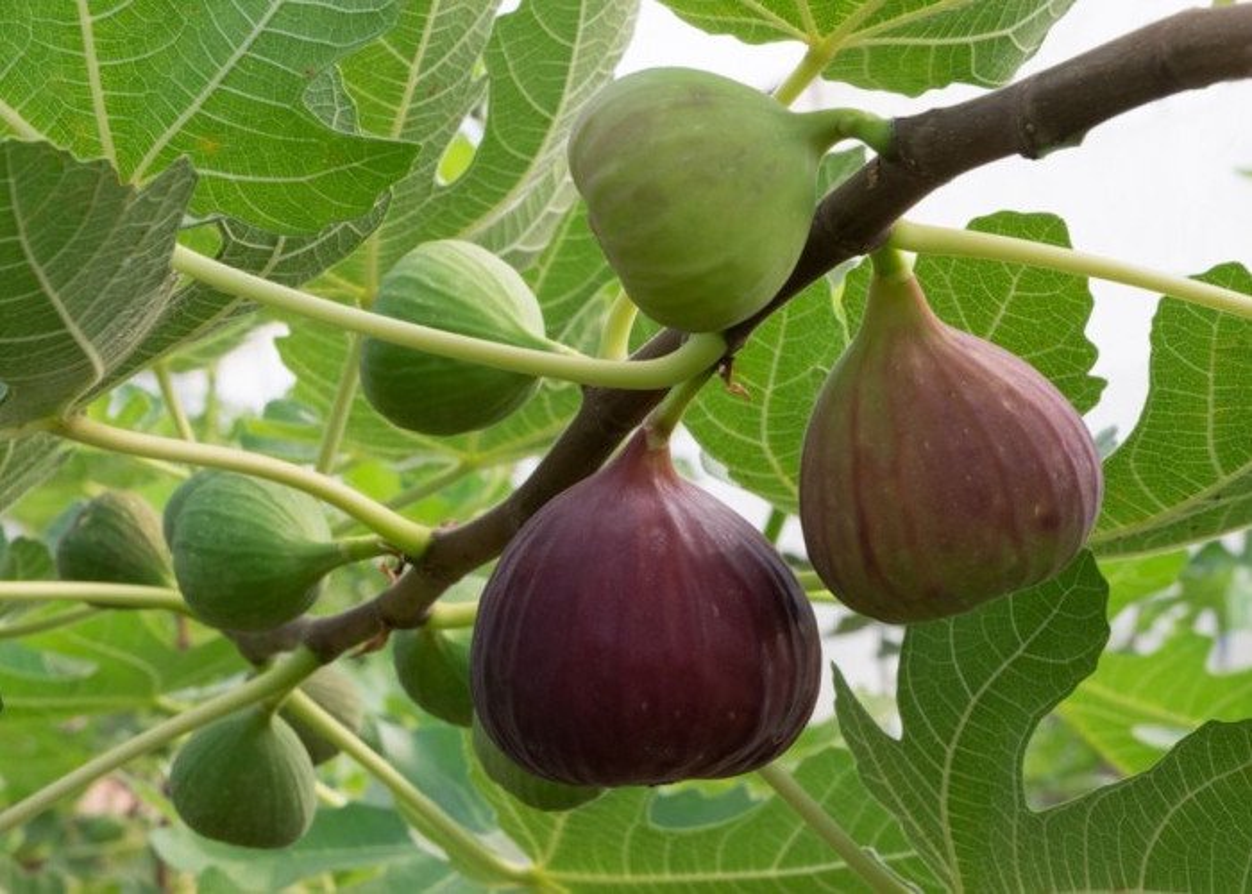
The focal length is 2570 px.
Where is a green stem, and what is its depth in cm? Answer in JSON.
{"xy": [458, 342], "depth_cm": 40.3}
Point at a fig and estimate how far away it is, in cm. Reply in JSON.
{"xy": [642, 635], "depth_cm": 37.4}
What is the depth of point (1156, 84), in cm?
33.3
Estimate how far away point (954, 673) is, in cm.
45.6
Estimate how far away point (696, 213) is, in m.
0.347
